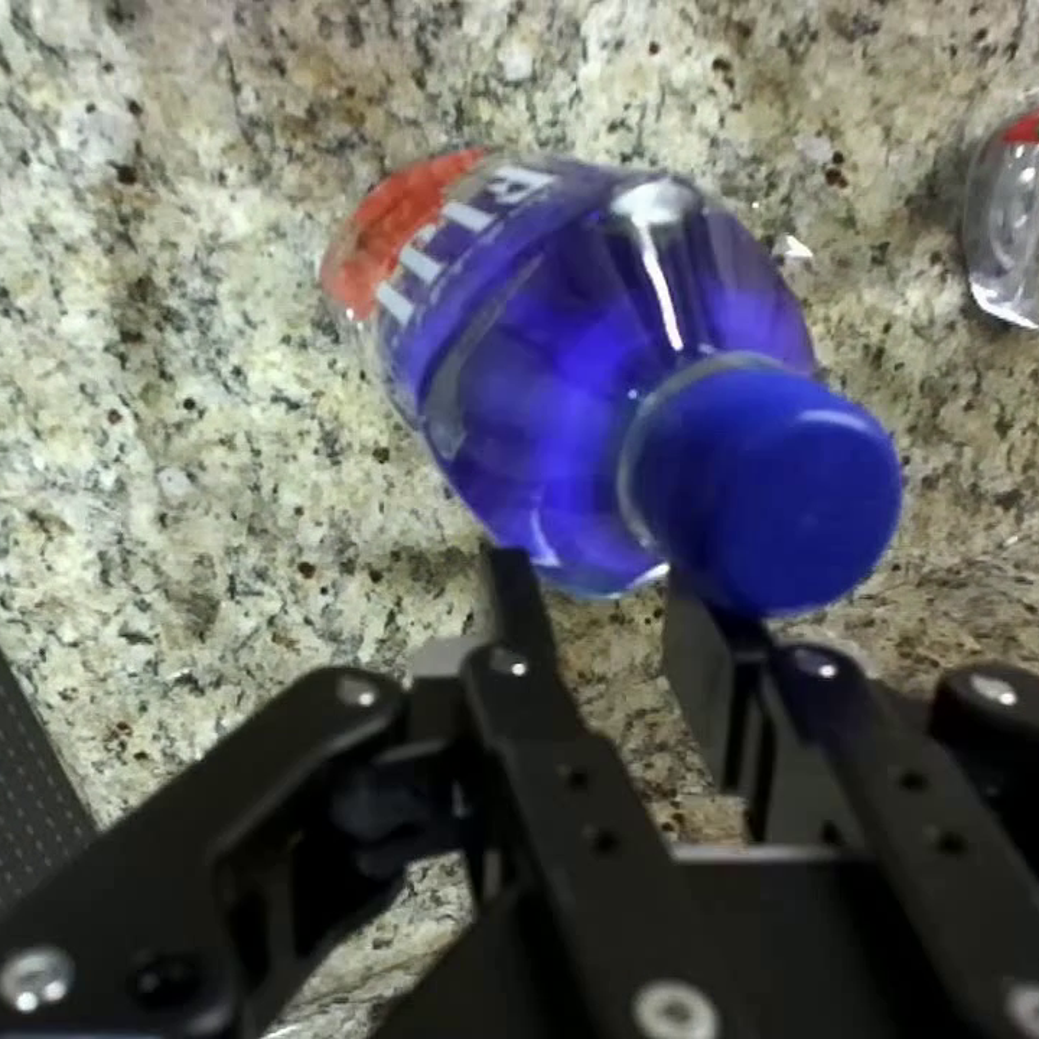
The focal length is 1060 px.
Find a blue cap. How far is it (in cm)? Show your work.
Position in the image: (764, 478)
Endpoints: (705, 374), (834, 599)
Apparent size = sqrt((834 - 705)**2 + (599 - 374)**2) = 259 px
Real size ~ 3.2 cm
Distance = focal length * real size / apparent size = 1060 * 3.2 / 259 = 13.1 cm
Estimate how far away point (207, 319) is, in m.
0.28
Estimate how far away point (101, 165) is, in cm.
26.3
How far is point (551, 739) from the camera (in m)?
0.10
